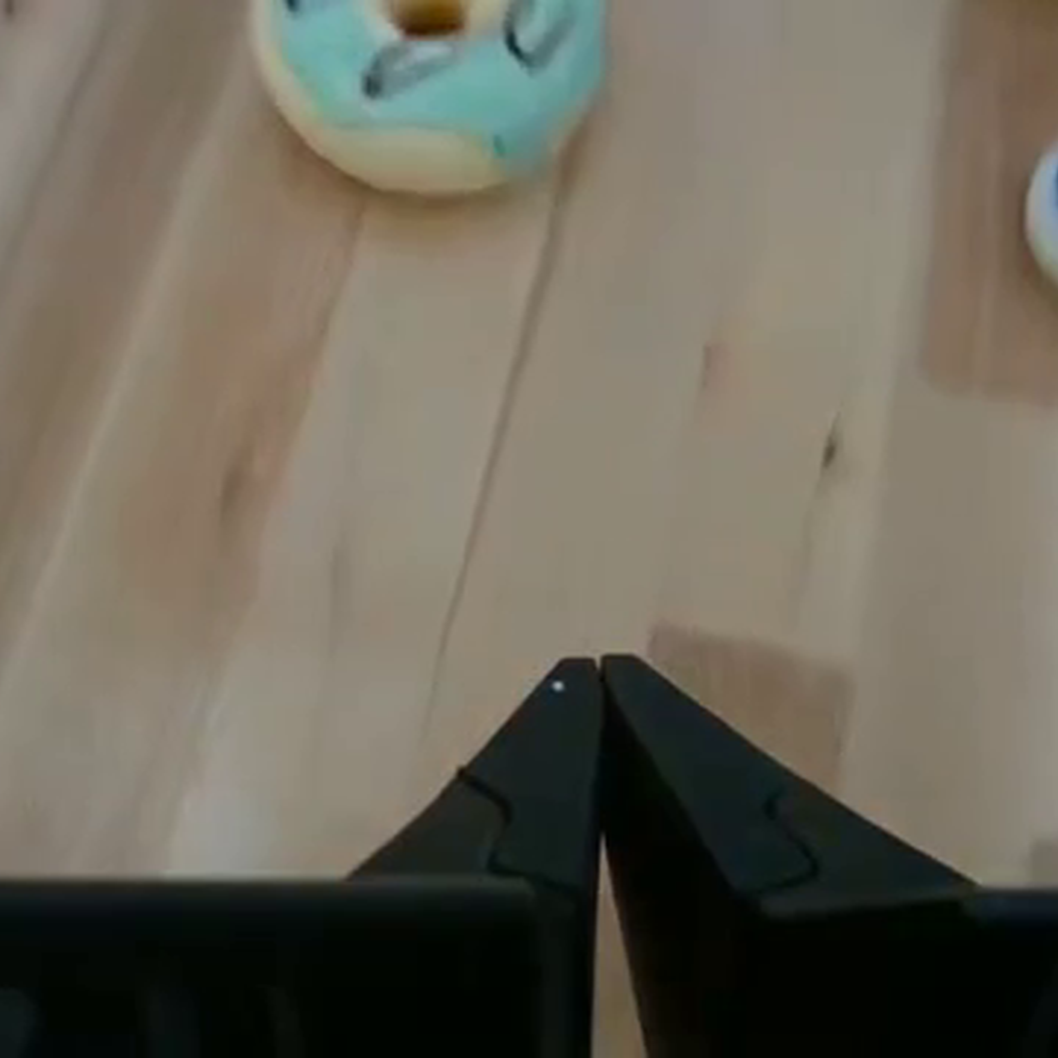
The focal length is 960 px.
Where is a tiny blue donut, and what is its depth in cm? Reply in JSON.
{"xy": [430, 89], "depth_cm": 20.8}
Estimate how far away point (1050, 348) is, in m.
0.235
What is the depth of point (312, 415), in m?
0.217
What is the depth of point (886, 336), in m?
0.232
